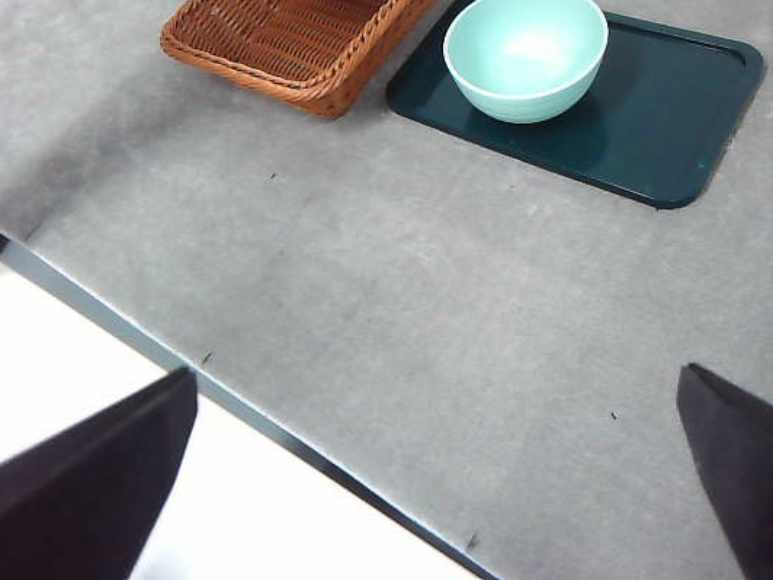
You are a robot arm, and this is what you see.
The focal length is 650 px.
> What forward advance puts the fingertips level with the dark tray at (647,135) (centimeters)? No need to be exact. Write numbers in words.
thirty-seven centimetres
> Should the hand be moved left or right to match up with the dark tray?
right
